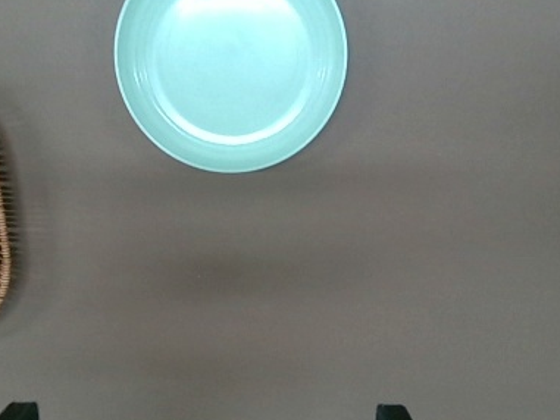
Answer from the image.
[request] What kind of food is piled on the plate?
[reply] None, the plate is empty.
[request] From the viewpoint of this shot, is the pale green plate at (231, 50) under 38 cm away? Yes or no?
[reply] No.
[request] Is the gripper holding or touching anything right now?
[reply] No, the gripper's jaws are open and empty.
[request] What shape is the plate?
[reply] The plate is round.
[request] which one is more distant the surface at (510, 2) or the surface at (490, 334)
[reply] surface at (490, 334)
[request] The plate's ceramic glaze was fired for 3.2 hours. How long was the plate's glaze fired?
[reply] The plate's glaze was fired for 3.2 hours.
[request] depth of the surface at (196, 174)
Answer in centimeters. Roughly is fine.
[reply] 53
